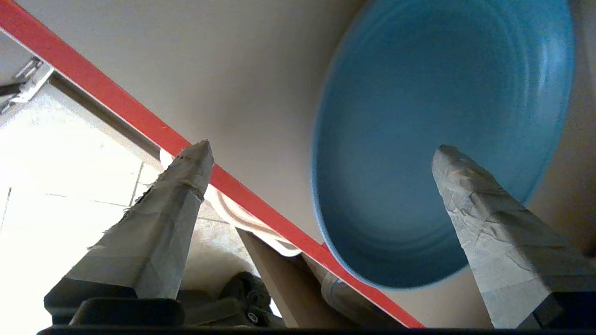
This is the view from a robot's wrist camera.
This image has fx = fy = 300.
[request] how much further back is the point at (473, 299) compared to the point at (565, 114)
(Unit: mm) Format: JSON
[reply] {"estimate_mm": 86}
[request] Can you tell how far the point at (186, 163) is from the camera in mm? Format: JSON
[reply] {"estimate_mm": 107}
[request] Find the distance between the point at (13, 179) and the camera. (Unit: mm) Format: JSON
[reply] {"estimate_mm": 507}
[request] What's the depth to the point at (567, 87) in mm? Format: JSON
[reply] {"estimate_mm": 200}
